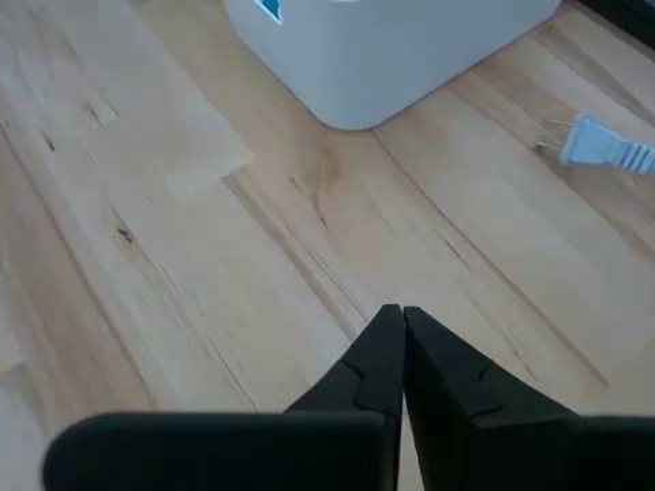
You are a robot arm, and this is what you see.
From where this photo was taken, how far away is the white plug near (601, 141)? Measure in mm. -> About 196 millimetres
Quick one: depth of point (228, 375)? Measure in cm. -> About 18.4 centimetres
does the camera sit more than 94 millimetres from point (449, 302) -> Yes
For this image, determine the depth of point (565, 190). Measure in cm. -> About 20.9 centimetres
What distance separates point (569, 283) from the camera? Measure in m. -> About 0.188 metres
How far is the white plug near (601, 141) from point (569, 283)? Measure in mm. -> About 69 millimetres
